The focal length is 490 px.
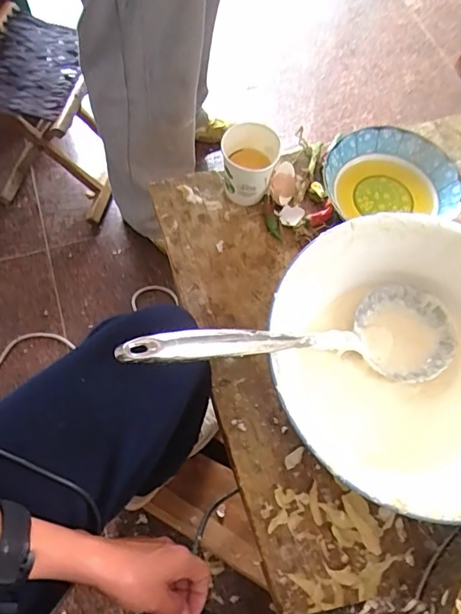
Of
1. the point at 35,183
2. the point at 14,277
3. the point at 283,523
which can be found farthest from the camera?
the point at 35,183

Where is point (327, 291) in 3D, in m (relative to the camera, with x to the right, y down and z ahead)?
(0.109, -0.018, 0.547)

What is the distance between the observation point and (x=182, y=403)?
1.483 ft

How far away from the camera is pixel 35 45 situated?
1.027 meters

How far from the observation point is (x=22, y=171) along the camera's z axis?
1.220 meters

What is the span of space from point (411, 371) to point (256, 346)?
0.212 m

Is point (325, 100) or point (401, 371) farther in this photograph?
point (325, 100)

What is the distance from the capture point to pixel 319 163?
0.674 m

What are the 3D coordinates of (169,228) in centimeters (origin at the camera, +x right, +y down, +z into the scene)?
(-7.7, -10.0, 61.6)

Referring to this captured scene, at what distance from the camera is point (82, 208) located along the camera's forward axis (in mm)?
1194

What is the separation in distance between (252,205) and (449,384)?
0.319 metres

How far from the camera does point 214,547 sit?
81.5 cm

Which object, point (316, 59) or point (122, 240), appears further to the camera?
point (316, 59)

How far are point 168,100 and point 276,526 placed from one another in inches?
27.10

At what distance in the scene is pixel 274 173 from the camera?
2.076 feet

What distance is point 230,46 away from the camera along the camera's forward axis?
1.232 metres

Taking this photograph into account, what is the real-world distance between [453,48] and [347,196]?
4.293 feet

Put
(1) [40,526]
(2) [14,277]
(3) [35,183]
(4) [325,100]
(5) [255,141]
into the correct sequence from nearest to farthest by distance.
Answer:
(1) [40,526] < (5) [255,141] < (2) [14,277] < (3) [35,183] < (4) [325,100]

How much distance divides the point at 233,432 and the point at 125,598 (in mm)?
181

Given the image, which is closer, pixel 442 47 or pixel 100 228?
pixel 100 228

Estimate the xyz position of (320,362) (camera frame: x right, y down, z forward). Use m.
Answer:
(0.098, 0.060, 0.529)

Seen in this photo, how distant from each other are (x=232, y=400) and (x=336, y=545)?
17.2 centimetres

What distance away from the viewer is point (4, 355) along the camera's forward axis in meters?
1.002
